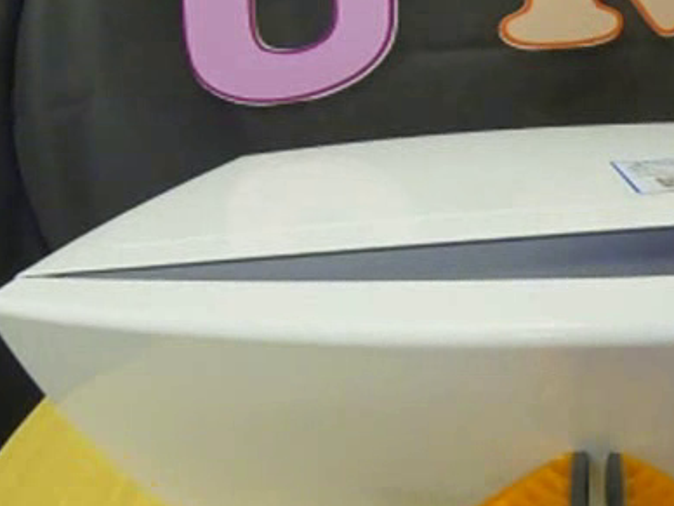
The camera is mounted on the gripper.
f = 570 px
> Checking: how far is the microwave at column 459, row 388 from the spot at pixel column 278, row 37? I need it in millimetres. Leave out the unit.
517
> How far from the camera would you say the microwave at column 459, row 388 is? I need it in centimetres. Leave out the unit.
12.6
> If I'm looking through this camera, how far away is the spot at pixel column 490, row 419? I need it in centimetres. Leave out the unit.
12.9
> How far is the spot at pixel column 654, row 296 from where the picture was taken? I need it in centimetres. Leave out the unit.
11.0
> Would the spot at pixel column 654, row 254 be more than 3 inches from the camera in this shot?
Yes.
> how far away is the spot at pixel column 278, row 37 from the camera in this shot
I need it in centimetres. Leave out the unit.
54.5
